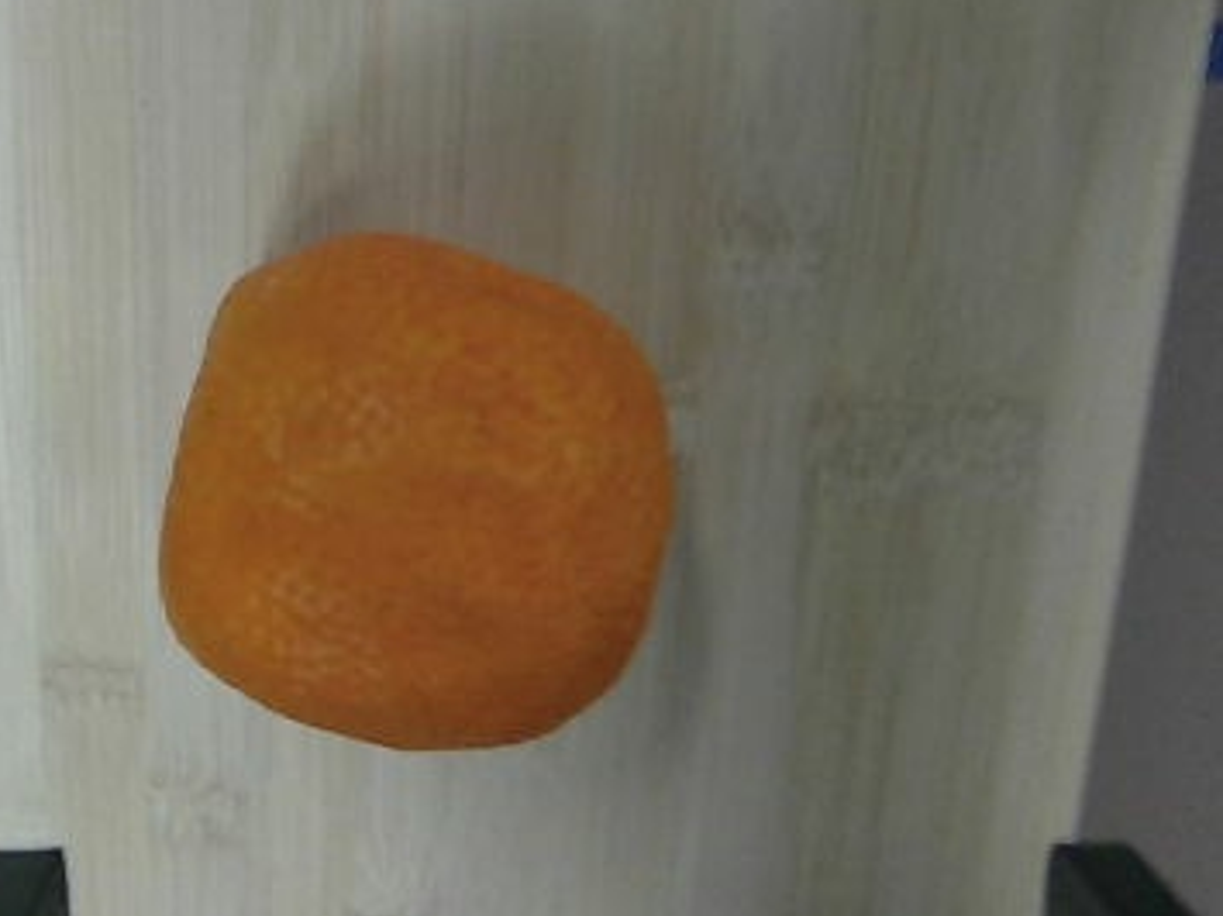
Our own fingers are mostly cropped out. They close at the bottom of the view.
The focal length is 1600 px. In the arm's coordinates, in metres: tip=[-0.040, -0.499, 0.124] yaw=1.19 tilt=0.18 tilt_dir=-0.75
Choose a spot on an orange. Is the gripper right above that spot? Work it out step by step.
Orange: at (422, 473)
Going straight down, the gripper lands at: (541, 644)
Offset right in the picture ≈ -0.016 m
Offset up in the picture ≈ 0.023 m
Picture right, in the arm's axes = (cos(yaw), sin(yaw)) = (cos(1.19), sin(1.19)) = (0.372, 0.928)
Picture up, in the arm's axes = (-sin(yaw), cos(yaw)) = (-0.928, 0.372)
Move = offset right · picture right + offset up · picture up = -0.016 · (0.372, 0.928) + 0.023 · (-0.928, 0.372) = (-0.027, -0.006) m
Goal = tip + move = (-0.040, -0.499) + (-0.027, -0.006) = (-0.067, -0.505) m
Distance to move = √((-0.027)² + (-0.006)²) = 0.028 m
Lined up (within 0.02 m)? 0.028 ≥ 0.02, so no
